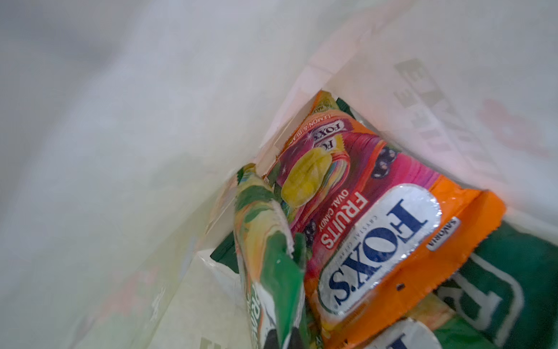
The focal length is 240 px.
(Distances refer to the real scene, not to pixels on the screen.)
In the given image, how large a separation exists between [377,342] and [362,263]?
0.04 m

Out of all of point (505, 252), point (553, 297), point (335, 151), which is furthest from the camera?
point (335, 151)

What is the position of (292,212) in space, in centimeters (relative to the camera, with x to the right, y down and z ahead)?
(1.1, 3.0, 19.4)

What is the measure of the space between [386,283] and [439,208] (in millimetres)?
55

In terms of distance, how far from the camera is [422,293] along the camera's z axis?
13.9 cm

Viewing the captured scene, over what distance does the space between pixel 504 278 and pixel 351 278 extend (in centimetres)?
8.0

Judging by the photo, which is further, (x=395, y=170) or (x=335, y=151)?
(x=335, y=151)

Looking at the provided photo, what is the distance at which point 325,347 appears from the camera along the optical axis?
15.6cm

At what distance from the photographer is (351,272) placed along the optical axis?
157 mm

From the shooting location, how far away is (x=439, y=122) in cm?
13.9

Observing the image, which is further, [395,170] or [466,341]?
[395,170]

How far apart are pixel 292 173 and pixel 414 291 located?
116 mm

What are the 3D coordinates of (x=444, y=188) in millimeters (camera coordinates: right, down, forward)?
(103, 9, 147)

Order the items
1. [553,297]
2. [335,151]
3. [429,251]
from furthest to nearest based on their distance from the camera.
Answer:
[335,151] > [429,251] > [553,297]

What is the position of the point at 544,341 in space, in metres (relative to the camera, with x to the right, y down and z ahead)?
(0.120, 0.070, 0.099)

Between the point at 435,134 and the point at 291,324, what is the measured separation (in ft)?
0.44

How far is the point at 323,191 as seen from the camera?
17.9cm

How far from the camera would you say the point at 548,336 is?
0.324ft

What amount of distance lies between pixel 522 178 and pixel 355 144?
0.302 feet

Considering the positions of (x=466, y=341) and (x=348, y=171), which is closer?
(x=466, y=341)

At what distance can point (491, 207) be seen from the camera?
0.14m

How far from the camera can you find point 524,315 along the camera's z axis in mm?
108

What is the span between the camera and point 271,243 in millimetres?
99
